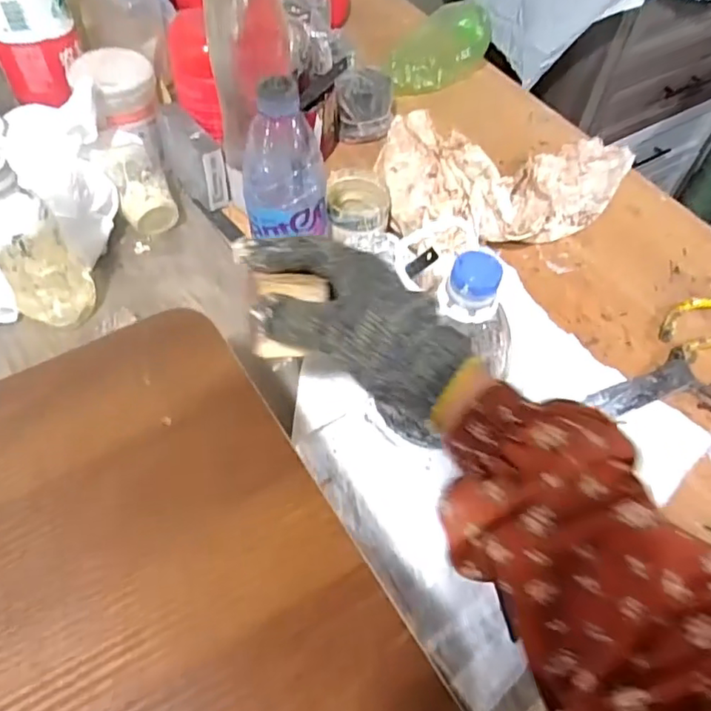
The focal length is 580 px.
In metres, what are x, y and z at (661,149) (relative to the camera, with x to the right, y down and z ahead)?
(0.728, -0.489, 1.386)

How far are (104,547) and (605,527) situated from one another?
247 millimetres

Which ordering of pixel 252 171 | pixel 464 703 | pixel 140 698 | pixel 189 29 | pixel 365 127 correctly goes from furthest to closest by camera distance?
pixel 365 127
pixel 189 29
pixel 252 171
pixel 464 703
pixel 140 698

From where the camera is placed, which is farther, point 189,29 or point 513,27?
point 513,27

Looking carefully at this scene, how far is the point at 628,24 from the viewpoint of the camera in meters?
0.991

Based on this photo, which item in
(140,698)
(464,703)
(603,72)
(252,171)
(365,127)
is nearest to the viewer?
(140,698)

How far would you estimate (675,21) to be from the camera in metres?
1.075

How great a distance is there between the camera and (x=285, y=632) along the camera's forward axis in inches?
11.15

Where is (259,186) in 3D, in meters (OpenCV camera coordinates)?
(-0.075, -0.133, 0.456)

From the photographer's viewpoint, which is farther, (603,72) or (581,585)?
(603,72)

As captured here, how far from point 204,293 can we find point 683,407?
443 millimetres

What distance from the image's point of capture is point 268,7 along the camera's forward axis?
0.458 meters

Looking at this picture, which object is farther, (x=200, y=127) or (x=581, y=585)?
(x=200, y=127)

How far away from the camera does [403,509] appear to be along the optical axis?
440 millimetres

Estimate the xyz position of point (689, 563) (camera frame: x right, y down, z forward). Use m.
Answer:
(0.146, 0.091, 0.251)

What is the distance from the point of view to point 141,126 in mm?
607

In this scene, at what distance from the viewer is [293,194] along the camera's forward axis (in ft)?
1.511

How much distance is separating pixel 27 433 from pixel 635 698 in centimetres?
33.4

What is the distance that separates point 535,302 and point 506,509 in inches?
12.77

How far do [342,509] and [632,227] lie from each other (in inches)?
17.64

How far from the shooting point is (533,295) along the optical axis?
568mm

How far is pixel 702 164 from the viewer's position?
1.628 metres

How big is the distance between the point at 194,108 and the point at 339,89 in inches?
6.21
